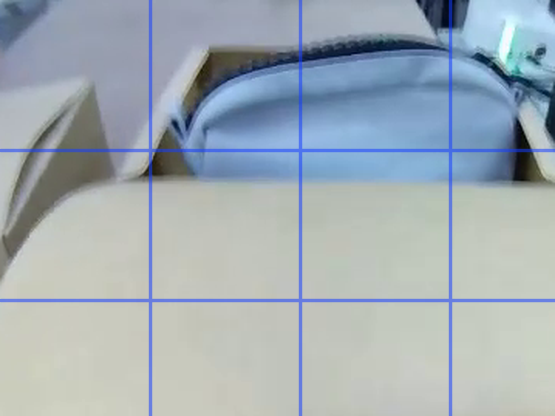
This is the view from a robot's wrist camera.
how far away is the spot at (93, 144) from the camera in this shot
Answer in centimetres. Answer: 39.7 cm.
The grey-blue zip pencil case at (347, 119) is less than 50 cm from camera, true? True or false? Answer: True.
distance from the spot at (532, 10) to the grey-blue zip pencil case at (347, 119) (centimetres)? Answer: 71.2 cm.
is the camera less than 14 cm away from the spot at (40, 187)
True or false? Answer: False.
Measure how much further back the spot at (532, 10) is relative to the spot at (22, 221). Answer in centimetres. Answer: 54.7 cm.
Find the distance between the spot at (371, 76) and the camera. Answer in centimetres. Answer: 29.4 cm.
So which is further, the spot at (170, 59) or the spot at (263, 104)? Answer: The spot at (170, 59).
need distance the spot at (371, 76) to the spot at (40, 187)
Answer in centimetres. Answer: 19.4 cm.
